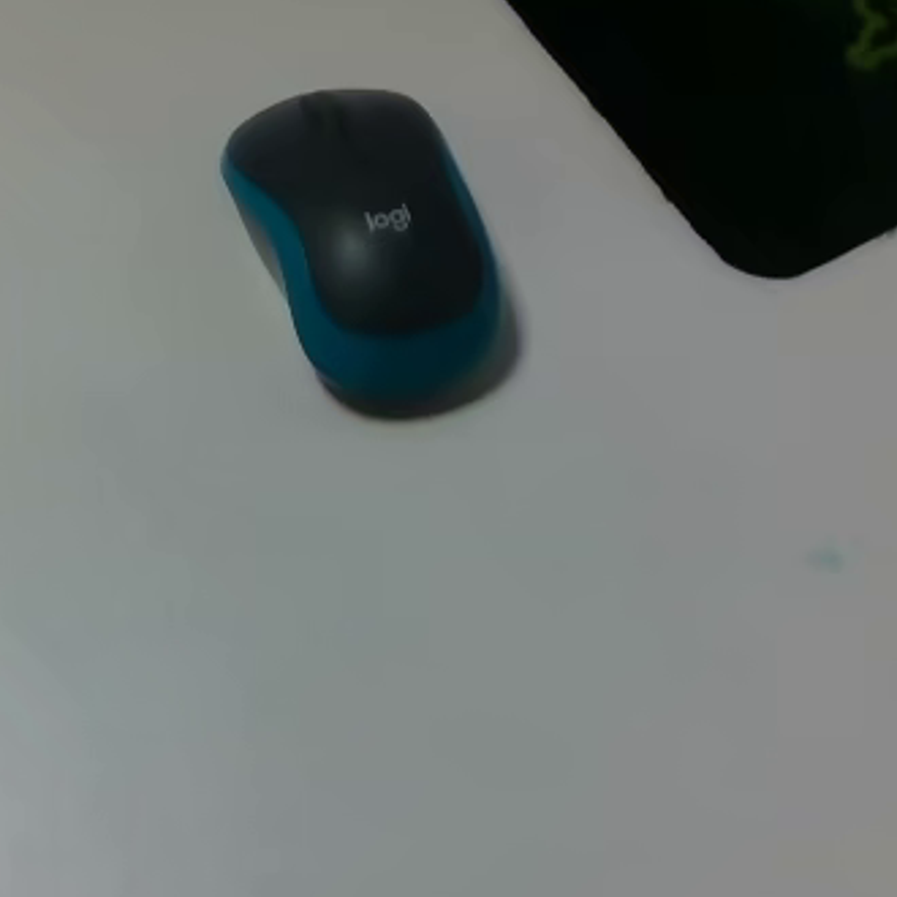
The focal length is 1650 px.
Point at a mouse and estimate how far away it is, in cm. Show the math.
Pixel: (343, 178)
Edge pixels: (305, 96), (445, 397)
Apparent span = √((445 - 305)² + (397 - 96)²) = 332 px
Real span ≈ 9.2 cm
Depth = focal length · real span / apparent span = 1650 · 9.2 / 332 = 45.7 cm
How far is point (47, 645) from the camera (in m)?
0.402
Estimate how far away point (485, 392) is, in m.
0.433
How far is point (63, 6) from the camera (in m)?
0.494
